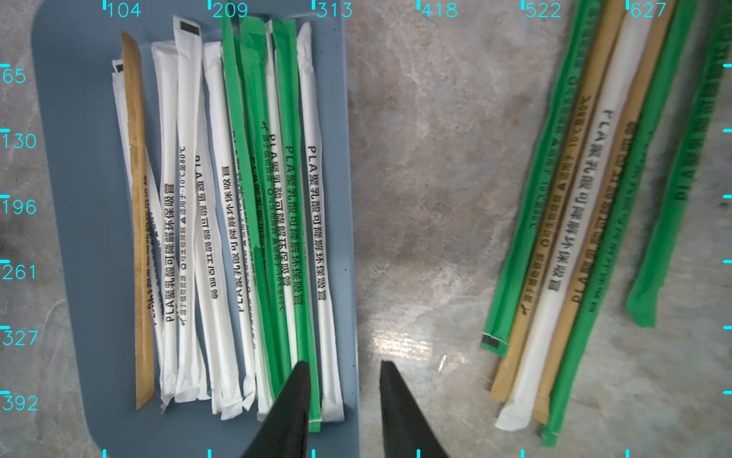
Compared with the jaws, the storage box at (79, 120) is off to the left.
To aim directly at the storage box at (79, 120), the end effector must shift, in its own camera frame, up.
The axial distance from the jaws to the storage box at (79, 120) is 4.5 inches.
